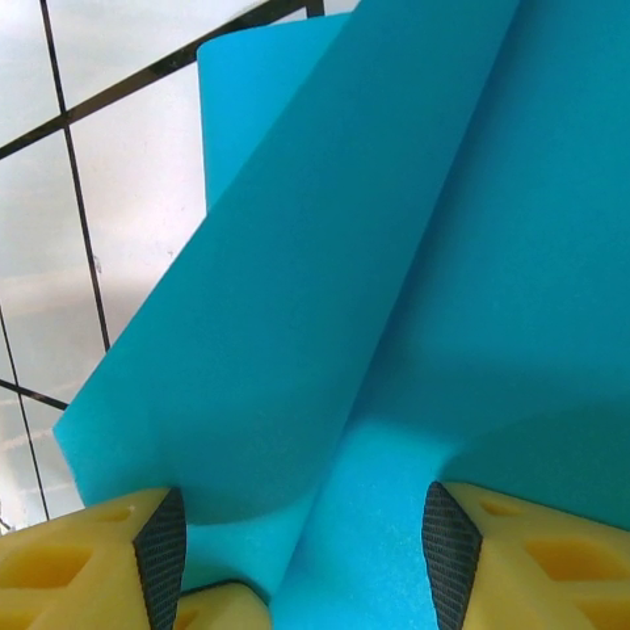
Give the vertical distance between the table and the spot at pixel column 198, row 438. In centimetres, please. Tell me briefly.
Its height is 2.9 cm.
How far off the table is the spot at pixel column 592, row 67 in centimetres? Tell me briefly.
It's 0.0 cm up.
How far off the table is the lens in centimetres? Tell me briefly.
The camera is at 7.6 cm.
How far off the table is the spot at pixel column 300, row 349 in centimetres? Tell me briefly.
It's 1.8 cm up.
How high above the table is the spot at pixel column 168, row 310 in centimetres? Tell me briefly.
It's 3.2 cm up.
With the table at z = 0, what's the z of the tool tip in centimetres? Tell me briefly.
The tips are 1.7 cm up.
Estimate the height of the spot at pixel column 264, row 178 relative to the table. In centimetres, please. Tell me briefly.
Its height is 2.2 cm.
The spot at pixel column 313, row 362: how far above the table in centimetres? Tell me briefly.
Its height is 1.6 cm.
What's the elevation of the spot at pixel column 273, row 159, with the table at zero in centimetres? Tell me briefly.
It's 2.0 cm up.
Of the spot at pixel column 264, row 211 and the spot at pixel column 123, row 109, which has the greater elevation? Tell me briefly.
The spot at pixel column 264, row 211 is higher.
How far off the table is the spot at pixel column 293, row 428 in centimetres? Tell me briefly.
Its height is 1.7 cm.
